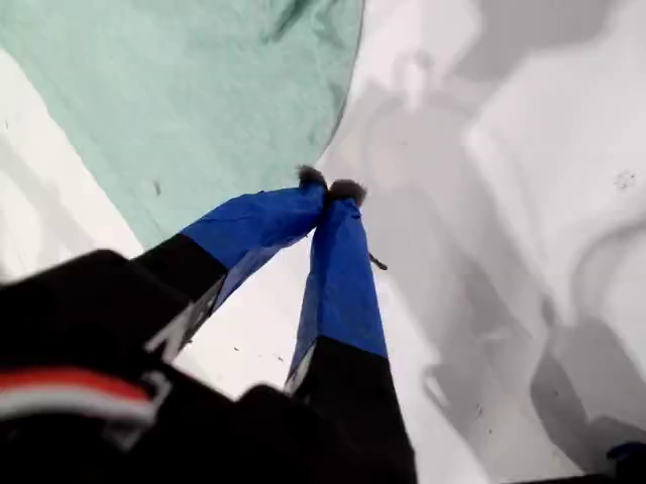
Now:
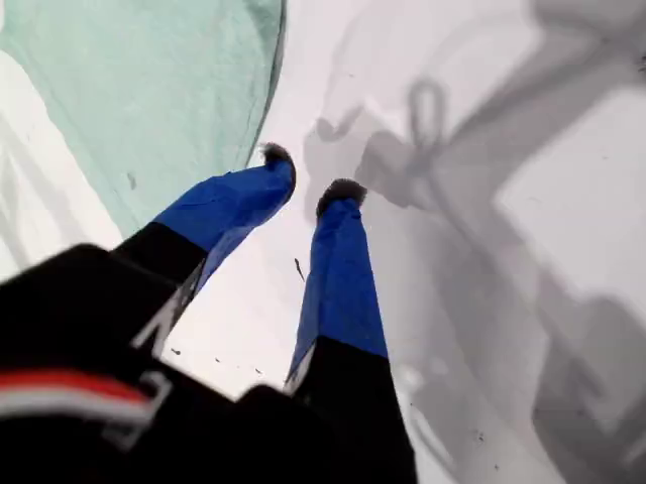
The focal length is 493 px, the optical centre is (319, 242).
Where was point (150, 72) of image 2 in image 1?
[197, 98]
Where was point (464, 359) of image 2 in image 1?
[478, 352]
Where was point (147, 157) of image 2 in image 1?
[180, 170]
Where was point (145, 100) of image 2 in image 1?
[186, 121]
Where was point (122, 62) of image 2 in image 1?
[163, 83]
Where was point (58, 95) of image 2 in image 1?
[70, 97]
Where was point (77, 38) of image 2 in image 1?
[107, 52]
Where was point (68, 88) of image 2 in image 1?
[86, 93]
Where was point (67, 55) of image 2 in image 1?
[90, 64]
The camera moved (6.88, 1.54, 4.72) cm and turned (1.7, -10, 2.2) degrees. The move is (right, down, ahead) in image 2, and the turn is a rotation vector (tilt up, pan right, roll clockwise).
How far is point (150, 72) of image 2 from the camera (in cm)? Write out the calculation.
Same point in image 1: (197, 98)
Lens distortion: small
Without the rotation = (197, 98) rotated by (-1.7, 10, -2.2) degrees = (281, 121)
Shift in x = 281 - 150 = 131 px
Pixels from centre = 281 - 319 = -38 px
Depth = (focal length * move right - pixels from centre * move ahead) / shift = (493 * 6.88 - (-38) * 4.72) / 131 = (3391.84 - (-179.36)) / 131 = 3571.2 / 131 = 27.3 cm
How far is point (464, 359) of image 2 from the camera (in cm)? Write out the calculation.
Same point in image 1: (478, 352)
Lens distortion: small
Without the rotation = (478, 352) rotated by (-1.7, 10, -2.2) degrees = (586, 368)
Shift in x = 586 - 464 = 122 px
Pixels from centre = 586 - 319 = 267 px
Depth = (focal length * move right - pixels from centre * move ahead) / shift = (493 * 6.88 - 267 * 4.72) / 122 = (3391.84 - 1260.24) / 122 = 2131.6 / 122 = 17.5 cm
